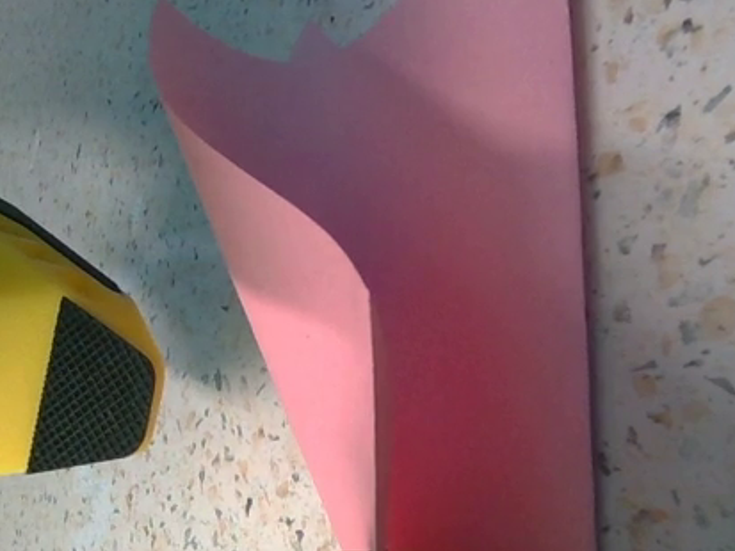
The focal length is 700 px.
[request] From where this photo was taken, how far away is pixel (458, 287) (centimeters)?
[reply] 10.1 cm, roughly.
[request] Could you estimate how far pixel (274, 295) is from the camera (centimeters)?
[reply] Maybe 13.6 cm.
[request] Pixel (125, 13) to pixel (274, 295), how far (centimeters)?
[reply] Straight line: 14.6 cm.
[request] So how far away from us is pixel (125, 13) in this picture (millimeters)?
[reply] It's 234 mm away.
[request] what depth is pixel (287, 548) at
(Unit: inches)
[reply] I'd estimate 4.9 in.
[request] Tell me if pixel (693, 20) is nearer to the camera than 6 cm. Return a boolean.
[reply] false
